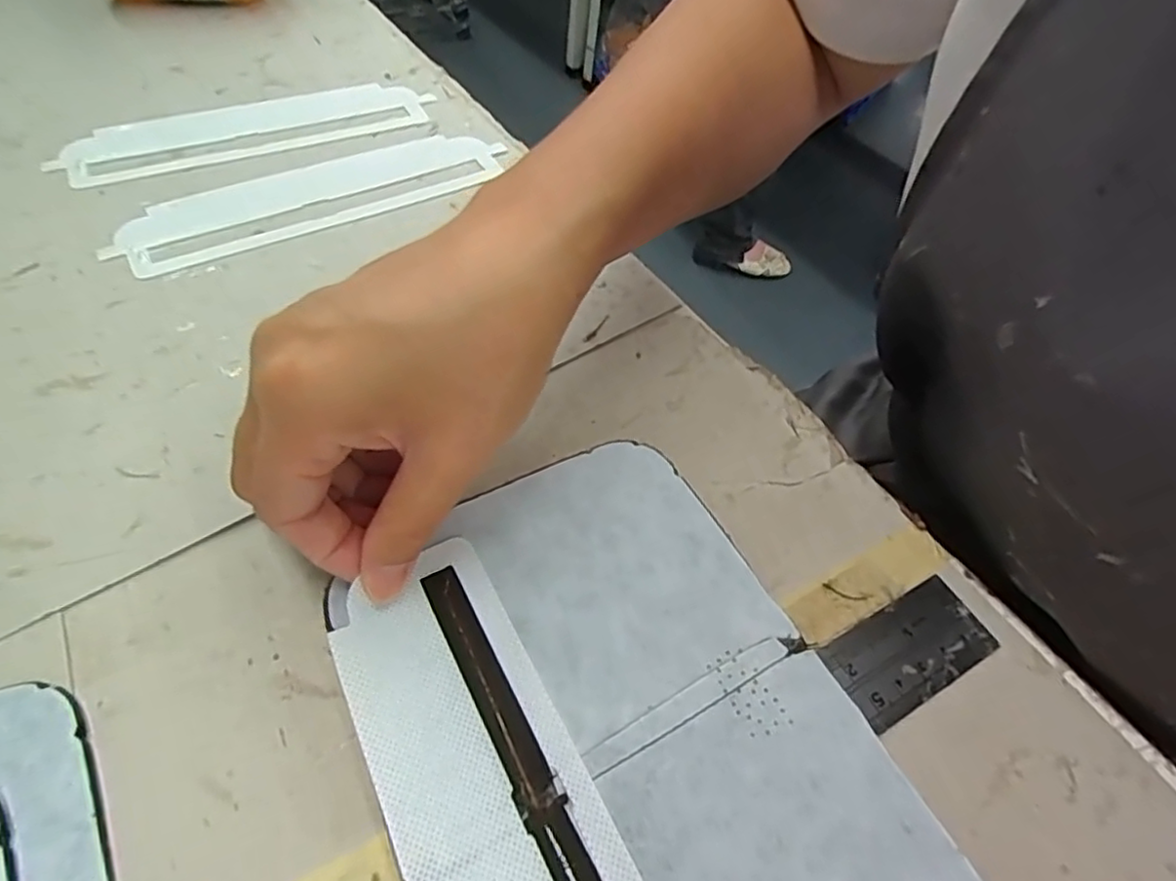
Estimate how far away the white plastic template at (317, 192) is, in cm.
31.8
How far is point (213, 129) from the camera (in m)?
0.350
